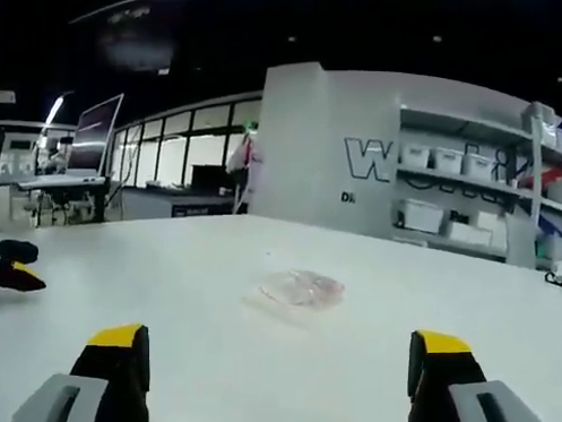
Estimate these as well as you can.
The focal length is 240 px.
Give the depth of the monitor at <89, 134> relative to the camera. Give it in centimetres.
55.6 centimetres.
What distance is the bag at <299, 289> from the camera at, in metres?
0.356 metres.
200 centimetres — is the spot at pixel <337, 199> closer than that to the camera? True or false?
False.
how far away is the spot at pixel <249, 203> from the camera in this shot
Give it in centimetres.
304.9 centimetres.
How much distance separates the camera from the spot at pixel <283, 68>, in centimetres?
286.3 centimetres.
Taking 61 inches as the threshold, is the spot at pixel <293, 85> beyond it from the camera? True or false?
True.
